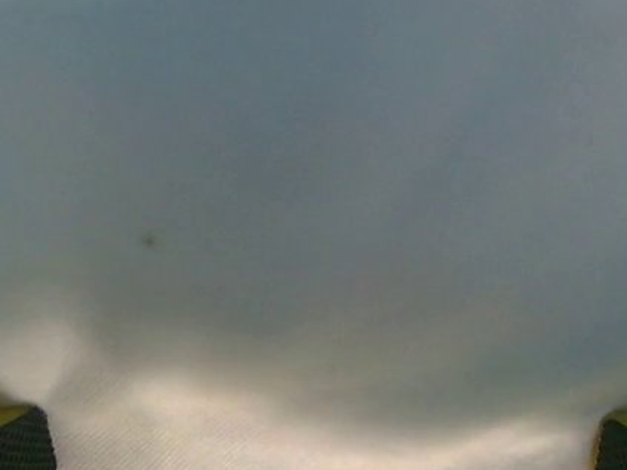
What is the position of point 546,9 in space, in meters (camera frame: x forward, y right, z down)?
(0.082, 0.034, -0.032)

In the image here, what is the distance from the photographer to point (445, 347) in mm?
94

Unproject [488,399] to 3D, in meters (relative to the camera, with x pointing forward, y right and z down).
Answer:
(0.096, 0.029, 0.027)

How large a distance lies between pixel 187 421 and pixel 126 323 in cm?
2.0

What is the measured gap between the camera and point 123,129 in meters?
0.09

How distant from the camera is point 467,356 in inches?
3.72

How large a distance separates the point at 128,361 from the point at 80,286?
0.049 feet

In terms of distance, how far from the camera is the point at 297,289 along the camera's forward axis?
0.307ft

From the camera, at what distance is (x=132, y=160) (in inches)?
3.54

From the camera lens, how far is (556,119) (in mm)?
86

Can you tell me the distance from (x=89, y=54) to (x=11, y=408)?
5.7 cm

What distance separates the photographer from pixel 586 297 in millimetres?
91

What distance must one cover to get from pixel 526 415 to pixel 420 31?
0.06 meters

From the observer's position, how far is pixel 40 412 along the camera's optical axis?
0.305ft

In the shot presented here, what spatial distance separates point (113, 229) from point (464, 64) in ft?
0.20

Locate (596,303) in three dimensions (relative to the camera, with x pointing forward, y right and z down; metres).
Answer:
(0.092, 0.045, 0.011)

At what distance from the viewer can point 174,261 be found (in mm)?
93

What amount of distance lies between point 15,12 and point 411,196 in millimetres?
66
